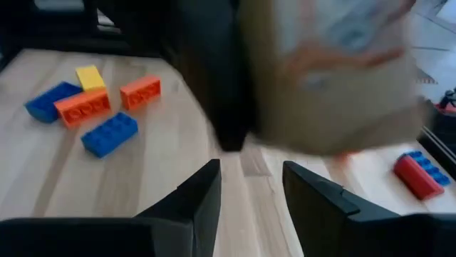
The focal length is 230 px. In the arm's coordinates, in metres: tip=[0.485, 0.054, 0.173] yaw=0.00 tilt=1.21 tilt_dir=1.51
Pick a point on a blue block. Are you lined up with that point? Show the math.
Blue block: pixel (116, 130)
Going straight down, the gripper lands: below the image
Error right in the image ≈ -0.142 m
Error up in the image ≈ 0.157 m
Image right, in the arm's axes = (cos(yaw), sin(yaw)) = (cos(0.00), sin(0.00)) = (1.000, 0.000)
Image up, in the arm's axes = (-sin(yaw), cos(yaw)) = (0.000, 1.000)
Move = error right · image right + error up · image up = -0.142 · (1.000, 0.000) + 0.157 · (0.000, 1.000) = (-0.142, 0.157) m
Target = tip + move = (0.485, 0.054) + (-0.142, 0.157) = (0.343, 0.211) m
Distance to move = √((-0.142)² + 0.157²) = 0.212 m
Lined up (within 0.02 m)? 0.212 ≥ 0.02, so no
